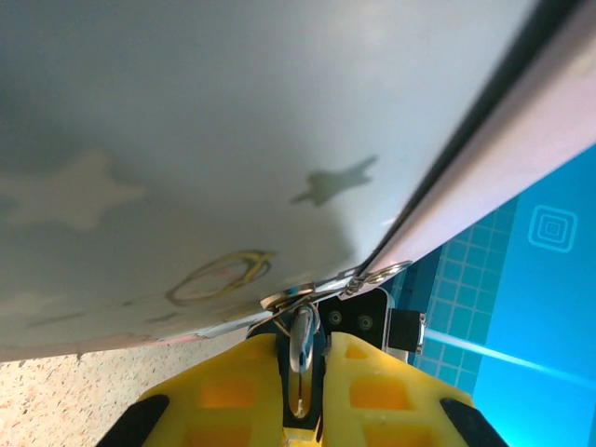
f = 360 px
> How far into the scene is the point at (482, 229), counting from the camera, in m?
0.669 m.
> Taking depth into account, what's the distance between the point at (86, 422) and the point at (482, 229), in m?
0.663 m.
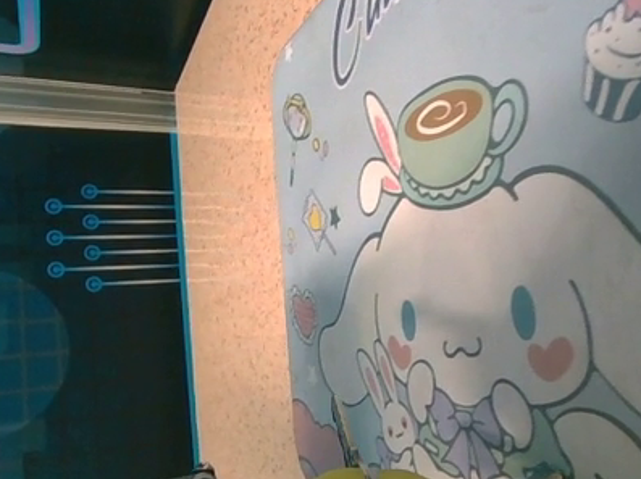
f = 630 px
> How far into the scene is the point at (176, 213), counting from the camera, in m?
0.796 m.
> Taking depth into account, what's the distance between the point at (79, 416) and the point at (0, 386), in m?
0.086 m.
